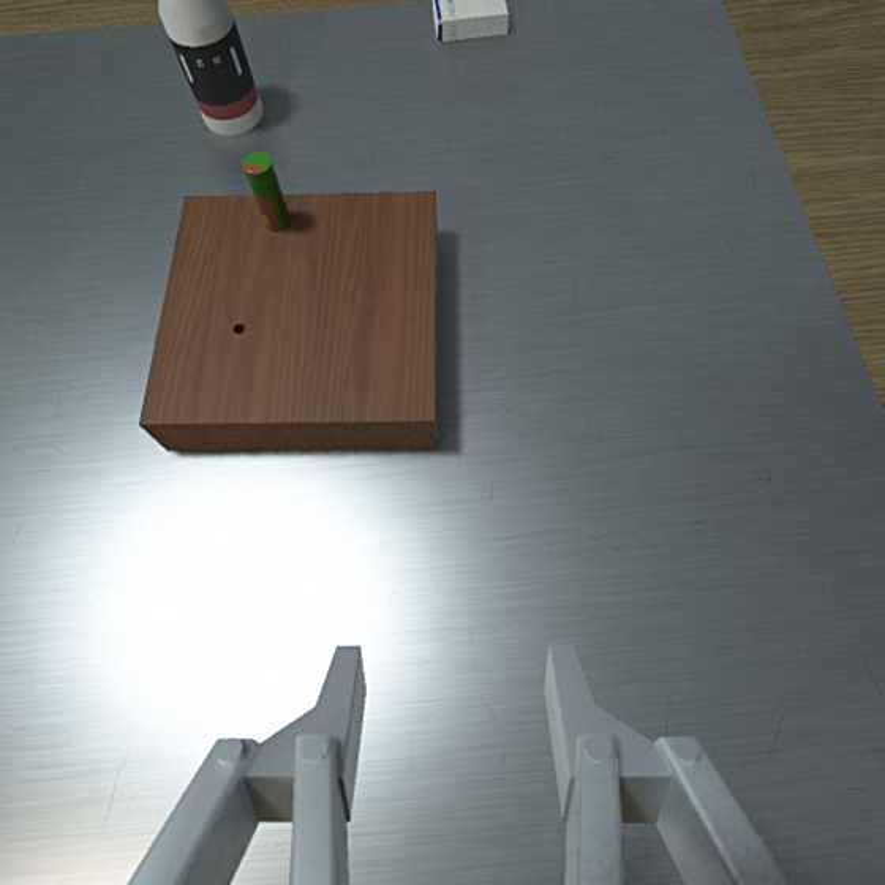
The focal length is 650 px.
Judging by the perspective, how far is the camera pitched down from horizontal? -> 67 degrees
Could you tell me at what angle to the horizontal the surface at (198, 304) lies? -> 0 degrees
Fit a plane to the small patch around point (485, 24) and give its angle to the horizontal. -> 89 degrees
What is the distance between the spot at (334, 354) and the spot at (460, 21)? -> 37 cm
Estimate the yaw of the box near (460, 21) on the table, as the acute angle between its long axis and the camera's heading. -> 86 degrees
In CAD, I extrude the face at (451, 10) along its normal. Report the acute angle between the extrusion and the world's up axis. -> 1 degree
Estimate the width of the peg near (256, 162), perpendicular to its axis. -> 2 cm
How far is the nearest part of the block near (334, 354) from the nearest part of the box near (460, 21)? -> 22 cm
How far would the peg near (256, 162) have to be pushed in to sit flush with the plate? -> 5 cm
